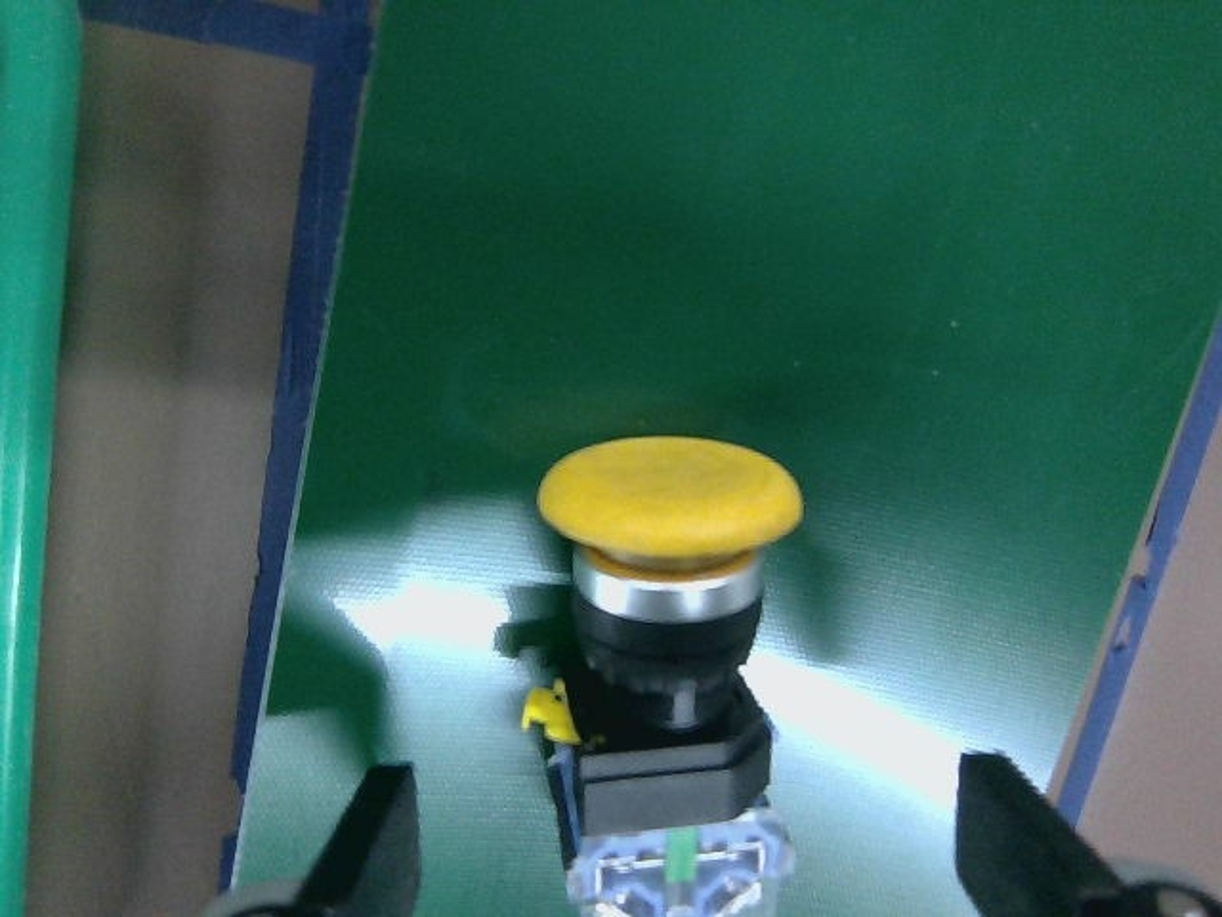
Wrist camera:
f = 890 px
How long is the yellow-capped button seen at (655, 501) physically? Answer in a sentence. I'd say 1.6 inches.
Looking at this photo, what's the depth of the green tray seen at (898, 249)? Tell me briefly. 5.8 inches, roughly.
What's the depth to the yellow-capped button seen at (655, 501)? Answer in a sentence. It's 5.2 inches away.
